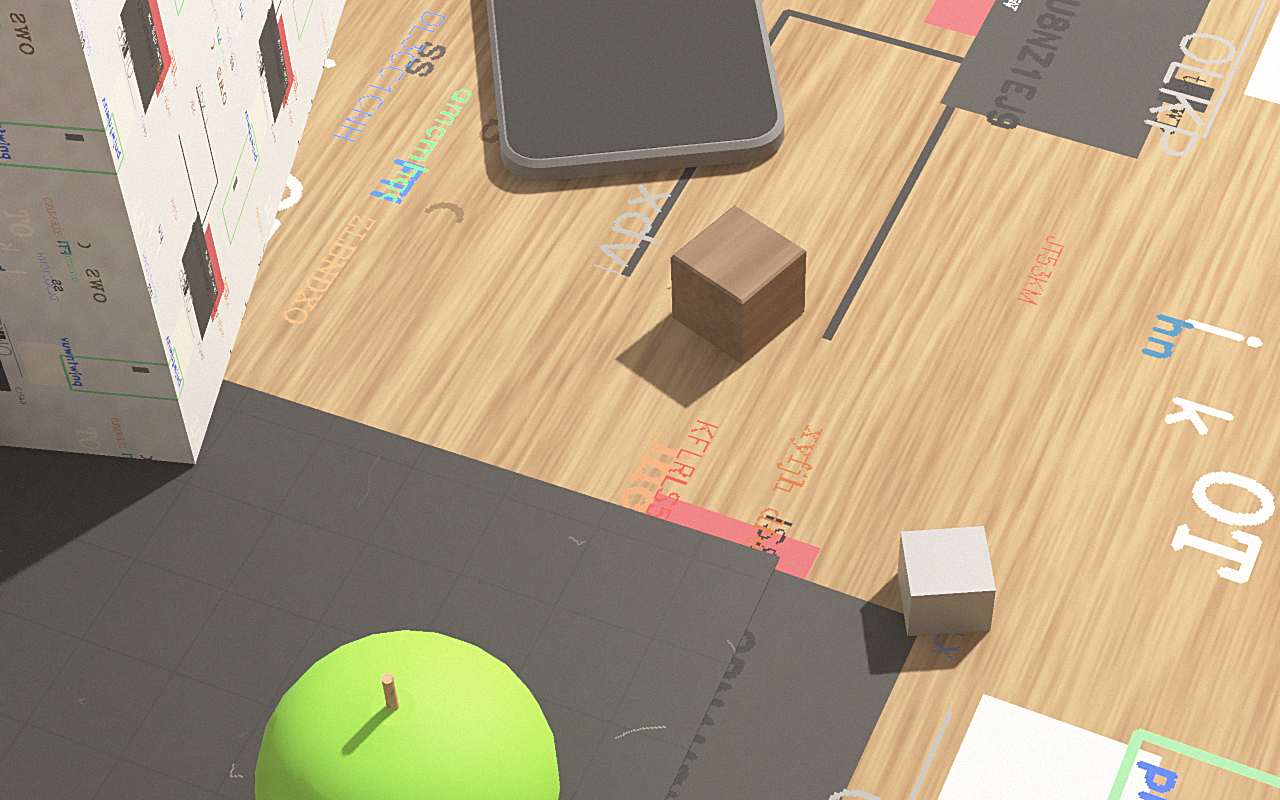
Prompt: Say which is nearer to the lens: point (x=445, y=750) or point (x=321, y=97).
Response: point (x=445, y=750)

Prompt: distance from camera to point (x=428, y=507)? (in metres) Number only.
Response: 0.601

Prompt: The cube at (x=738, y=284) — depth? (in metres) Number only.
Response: 0.613

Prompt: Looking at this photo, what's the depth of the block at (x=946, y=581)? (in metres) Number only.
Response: 0.564

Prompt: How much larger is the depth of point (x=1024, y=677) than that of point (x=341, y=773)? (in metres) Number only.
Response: 0.074

